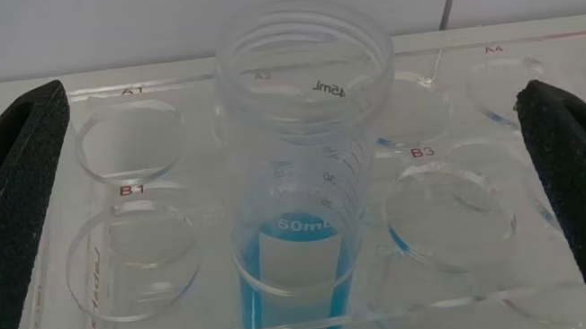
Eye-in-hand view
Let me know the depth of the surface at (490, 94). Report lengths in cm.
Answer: The surface at (490, 94) sits about 27.4cm away.
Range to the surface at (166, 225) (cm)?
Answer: Maybe 23.0cm.
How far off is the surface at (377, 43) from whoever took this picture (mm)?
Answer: Its depth is about 289mm.
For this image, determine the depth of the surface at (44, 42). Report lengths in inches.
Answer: Depth: 10.3in.
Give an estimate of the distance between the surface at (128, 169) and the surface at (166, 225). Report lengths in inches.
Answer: It comes to 1.4in.
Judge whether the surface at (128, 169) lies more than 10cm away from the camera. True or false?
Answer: True.
